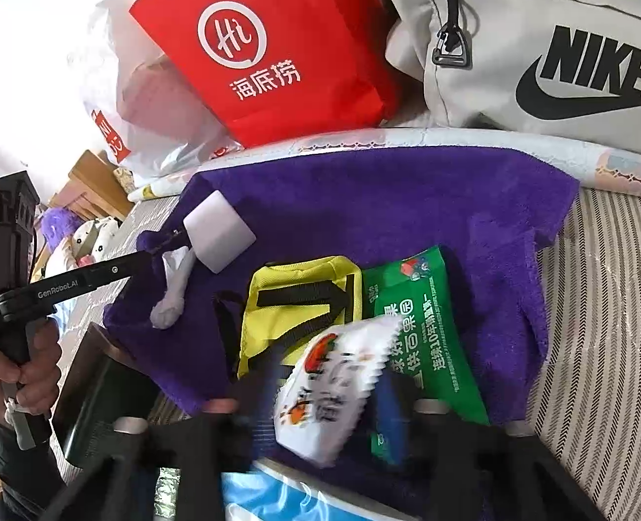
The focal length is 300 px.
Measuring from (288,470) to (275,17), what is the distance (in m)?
0.321

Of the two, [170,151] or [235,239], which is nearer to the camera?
[235,239]

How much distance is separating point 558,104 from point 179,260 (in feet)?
1.157

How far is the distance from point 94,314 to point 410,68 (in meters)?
0.522

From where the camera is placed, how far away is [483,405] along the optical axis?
0.101 metres

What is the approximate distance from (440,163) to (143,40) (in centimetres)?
40.5

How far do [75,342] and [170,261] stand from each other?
11.34 inches

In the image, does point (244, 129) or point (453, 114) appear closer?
point (453, 114)

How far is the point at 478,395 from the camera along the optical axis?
0.344 feet

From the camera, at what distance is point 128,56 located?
27.4 cm

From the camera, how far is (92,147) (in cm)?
74.7

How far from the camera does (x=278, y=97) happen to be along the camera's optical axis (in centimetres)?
29.6

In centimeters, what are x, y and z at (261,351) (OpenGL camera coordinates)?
(-3.4, -5.3, -16.9)

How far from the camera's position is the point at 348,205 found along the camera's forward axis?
0.782 feet

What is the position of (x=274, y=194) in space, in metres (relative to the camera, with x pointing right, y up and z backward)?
(-0.043, 0.062, -0.279)

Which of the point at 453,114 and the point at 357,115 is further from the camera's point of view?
the point at 357,115

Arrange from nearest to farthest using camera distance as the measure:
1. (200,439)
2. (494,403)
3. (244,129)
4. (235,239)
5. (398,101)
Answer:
(200,439)
(494,403)
(235,239)
(398,101)
(244,129)

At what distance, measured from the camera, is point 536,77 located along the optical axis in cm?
13.8

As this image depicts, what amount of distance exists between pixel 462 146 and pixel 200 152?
0.351m

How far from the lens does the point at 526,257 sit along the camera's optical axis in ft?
0.358

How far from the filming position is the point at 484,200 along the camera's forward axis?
0.167 meters

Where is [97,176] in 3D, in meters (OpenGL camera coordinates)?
(-0.726, 0.281, -0.768)

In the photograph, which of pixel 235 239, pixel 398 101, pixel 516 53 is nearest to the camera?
pixel 516 53
